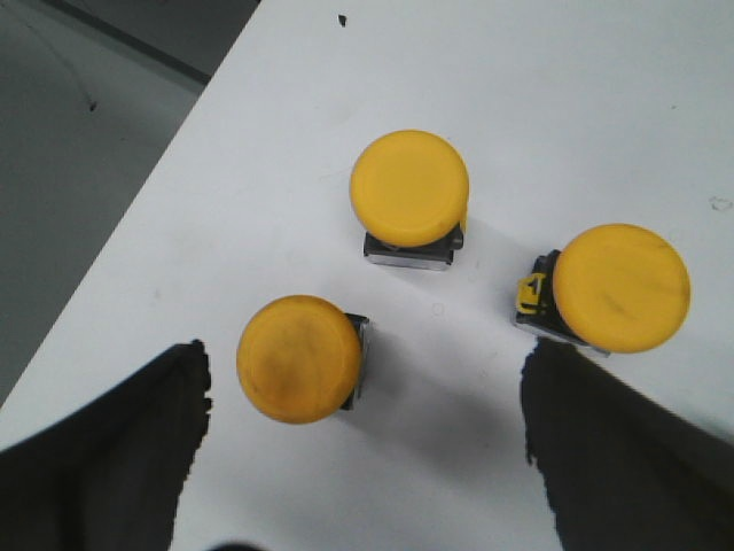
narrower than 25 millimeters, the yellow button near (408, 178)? No
